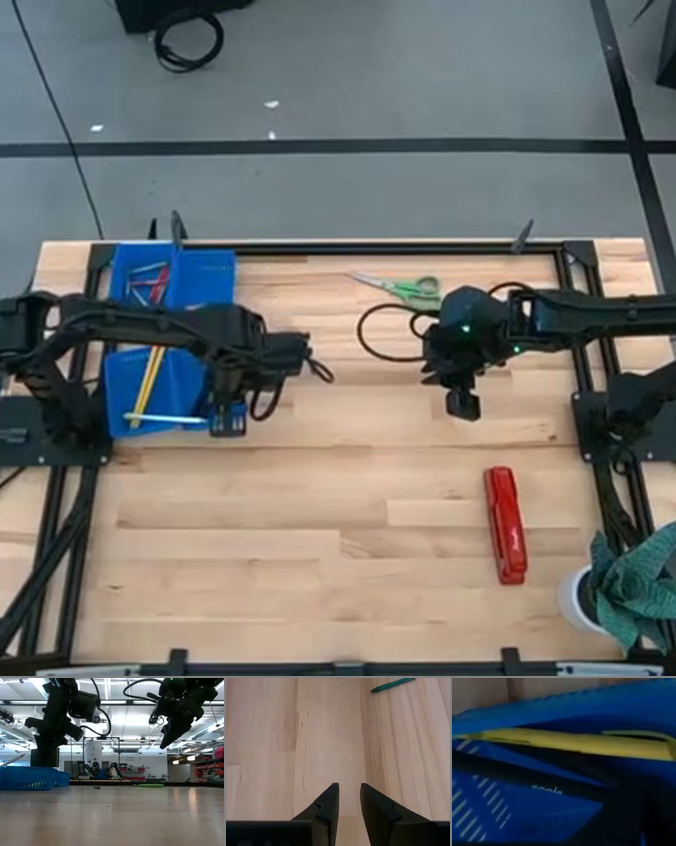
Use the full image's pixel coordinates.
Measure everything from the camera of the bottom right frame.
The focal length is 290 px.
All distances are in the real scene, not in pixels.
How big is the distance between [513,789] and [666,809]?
150mm

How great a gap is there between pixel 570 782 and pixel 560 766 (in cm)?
1.1

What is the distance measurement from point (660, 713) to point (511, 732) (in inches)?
3.24

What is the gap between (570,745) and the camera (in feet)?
0.502

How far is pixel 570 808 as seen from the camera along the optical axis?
0.685ft

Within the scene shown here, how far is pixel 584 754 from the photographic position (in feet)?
0.557

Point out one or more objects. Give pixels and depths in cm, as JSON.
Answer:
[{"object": "yellow pencil", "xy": [574, 744], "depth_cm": 15.3}, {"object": "thin dark pen", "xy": [504, 775], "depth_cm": 16.7}]

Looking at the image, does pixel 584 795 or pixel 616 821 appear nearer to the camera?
pixel 616 821

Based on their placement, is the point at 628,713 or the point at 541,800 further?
the point at 541,800

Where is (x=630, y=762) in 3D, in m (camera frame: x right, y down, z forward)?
(0.041, 0.001, 0.172)

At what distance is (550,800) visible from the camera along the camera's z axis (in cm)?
20.9

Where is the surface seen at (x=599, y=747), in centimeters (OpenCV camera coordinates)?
(1.9, -0.8, 15.1)

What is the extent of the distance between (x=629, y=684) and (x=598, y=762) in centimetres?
5.0

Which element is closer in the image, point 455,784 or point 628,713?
point 628,713

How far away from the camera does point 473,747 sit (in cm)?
18.0

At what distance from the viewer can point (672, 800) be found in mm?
78

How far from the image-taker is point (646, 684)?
0.134 metres

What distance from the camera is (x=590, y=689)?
0.158 m
